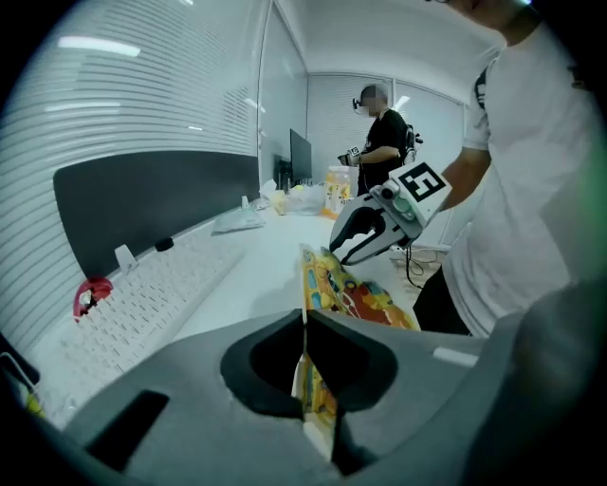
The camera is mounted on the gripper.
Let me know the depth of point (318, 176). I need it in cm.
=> 192.7 cm from the camera.
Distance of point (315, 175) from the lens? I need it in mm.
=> The camera is 1932 mm from point (315, 175).
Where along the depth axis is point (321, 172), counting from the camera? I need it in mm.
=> Somewhere near 1889 mm.
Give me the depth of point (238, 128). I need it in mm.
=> Point (238, 128) sits about 552 mm away.
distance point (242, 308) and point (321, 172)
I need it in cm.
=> Just about 203.8 cm.
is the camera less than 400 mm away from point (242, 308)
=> Yes
